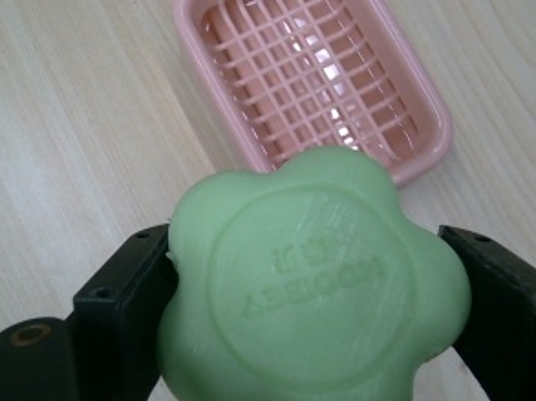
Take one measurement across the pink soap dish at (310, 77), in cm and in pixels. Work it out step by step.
True size: about 9.1 cm
Edges: (211, 92), (436, 92)
Apparent size = 436 - 211 = 225 px
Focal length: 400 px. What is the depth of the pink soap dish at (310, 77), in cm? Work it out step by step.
Distance = focal length * true size / apparent size = 400 * 9.1 / 225 = 16.2 cm
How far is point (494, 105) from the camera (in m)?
0.198
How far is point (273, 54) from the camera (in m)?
0.178
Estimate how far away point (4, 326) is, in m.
0.181
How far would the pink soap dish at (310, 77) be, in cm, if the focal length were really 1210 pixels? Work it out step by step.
Distance = focal length * true size / apparent size = 1210 * 9.1 / 225 = 48.9 cm
